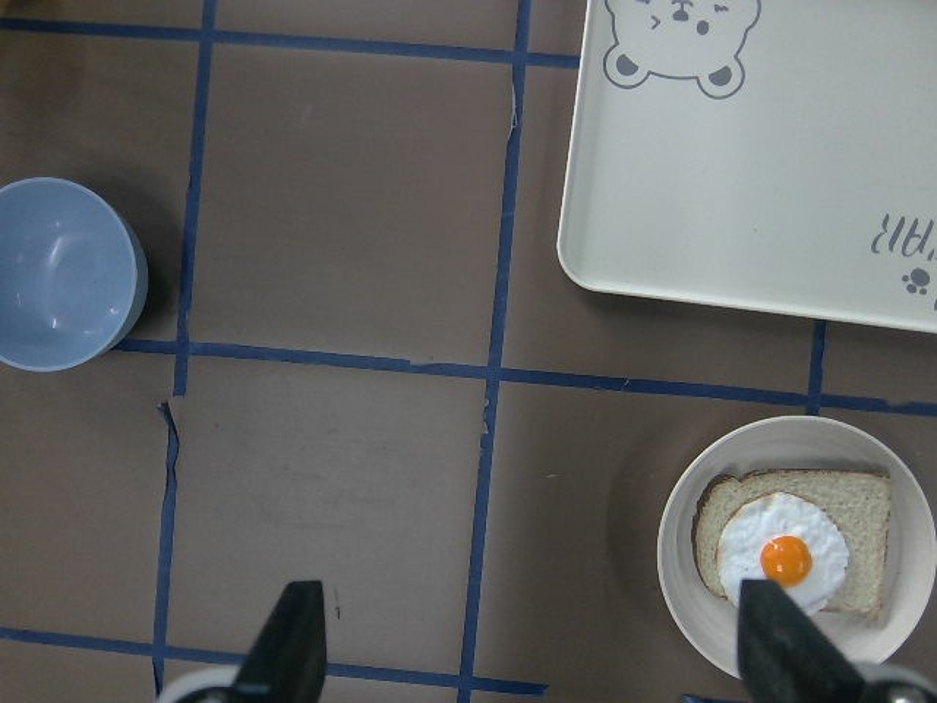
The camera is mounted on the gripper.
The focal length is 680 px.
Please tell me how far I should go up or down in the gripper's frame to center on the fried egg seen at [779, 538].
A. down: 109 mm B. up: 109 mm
A
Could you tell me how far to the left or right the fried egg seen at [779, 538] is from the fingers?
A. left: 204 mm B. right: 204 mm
B
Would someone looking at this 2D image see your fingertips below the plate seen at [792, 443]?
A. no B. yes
B
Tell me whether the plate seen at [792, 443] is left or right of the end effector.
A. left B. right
B
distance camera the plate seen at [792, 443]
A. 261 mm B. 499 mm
B
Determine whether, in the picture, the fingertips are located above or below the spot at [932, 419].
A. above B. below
B
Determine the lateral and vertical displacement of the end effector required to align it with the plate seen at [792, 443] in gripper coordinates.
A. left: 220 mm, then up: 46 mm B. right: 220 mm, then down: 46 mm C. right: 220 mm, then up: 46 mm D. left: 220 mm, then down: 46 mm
B
